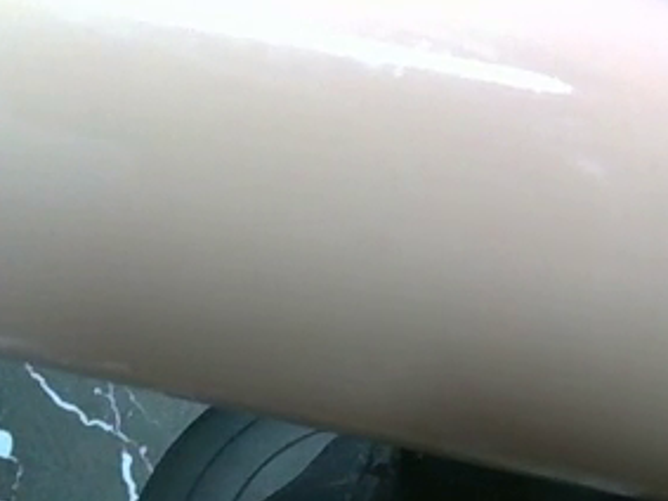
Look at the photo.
<question>What is the depth value of the surface at (655, 86) (centimeters)?</question>
<answer>5.9</answer>
<question>Which is further into the scene, the surface at (489, 374) or the surface at (343, 485)?</question>
<answer>surface at (343, 485)</answer>
<question>For this image, determine the depth of the surface at (664, 473). Report lengths in centimeters.</question>
<answer>6.2</answer>
<question>distance from camera to the surface at (515, 459) (centimeters)?</question>
<answer>6.6</answer>
<question>Measure the straight-line distance from the surface at (489, 374) to the surface at (626, 10). Report lengths in centimeters.</question>
<answer>2.4</answer>
<question>Could you estimate how far the surface at (473, 419) is from the camera (centimeters)?</question>
<answer>6.3</answer>
<question>Please report the distance between the lens and the surface at (626, 10). Report lengths in centimeters.</question>
<answer>6.2</answer>
<question>Measure the straight-line distance from the surface at (473, 419) to the surface at (655, 86). Report lengths in centimeters.</question>
<answer>2.3</answer>
